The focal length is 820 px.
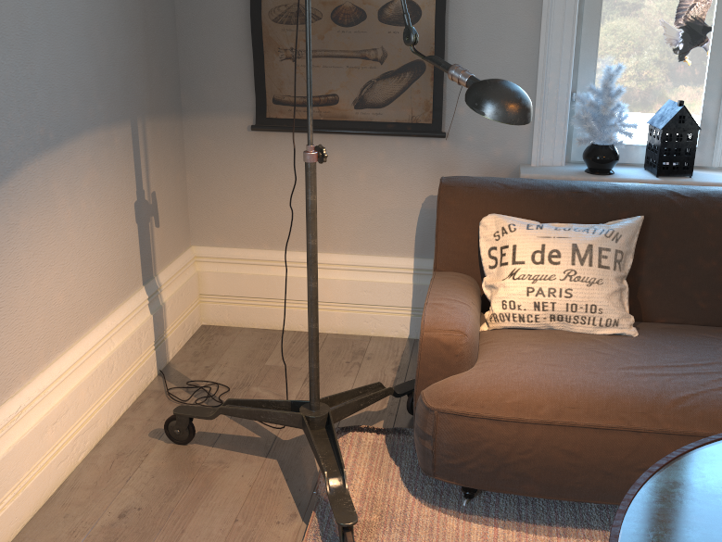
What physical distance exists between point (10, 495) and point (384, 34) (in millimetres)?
2031

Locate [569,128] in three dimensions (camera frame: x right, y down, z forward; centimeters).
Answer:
(83, -57, 324)

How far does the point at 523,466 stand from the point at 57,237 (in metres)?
1.51

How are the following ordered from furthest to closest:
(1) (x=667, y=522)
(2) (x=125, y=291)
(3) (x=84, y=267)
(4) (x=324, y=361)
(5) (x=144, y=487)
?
(4) (x=324, y=361), (2) (x=125, y=291), (3) (x=84, y=267), (5) (x=144, y=487), (1) (x=667, y=522)

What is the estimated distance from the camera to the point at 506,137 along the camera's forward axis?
3.23 metres

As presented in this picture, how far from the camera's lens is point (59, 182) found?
8.19ft

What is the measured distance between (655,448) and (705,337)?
1.84ft

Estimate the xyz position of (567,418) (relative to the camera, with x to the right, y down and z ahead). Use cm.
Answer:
(54, 39, 215)

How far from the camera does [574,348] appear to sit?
2.40 metres

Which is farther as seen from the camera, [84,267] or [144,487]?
[84,267]

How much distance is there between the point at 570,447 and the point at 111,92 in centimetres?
187

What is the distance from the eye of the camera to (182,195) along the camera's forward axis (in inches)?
137

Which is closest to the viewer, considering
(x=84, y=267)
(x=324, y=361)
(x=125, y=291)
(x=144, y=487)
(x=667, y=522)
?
(x=667, y=522)

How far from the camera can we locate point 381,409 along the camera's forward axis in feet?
9.72

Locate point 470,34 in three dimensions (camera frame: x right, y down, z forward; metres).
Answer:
(0.42, -0.91, 3.13)

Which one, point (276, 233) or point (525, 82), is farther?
point (276, 233)

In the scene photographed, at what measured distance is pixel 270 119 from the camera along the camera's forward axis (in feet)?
10.9

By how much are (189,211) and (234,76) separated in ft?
2.03

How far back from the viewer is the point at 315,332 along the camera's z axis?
2449 mm

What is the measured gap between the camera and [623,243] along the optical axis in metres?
2.54

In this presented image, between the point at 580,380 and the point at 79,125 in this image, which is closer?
the point at 580,380

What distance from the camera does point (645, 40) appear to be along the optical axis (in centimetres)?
307

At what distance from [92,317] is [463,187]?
4.28 ft
